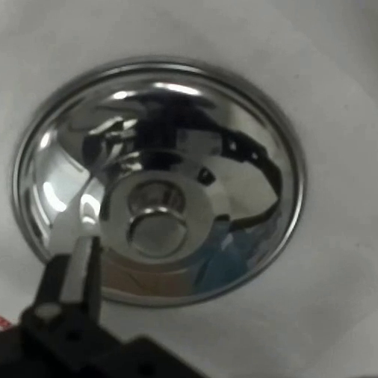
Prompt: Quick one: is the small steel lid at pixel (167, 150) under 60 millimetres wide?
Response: Nope.

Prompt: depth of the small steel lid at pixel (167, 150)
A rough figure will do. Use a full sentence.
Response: Seen from the camera, the small steel lid at pixel (167, 150) lies at a depth of 16 centimetres.

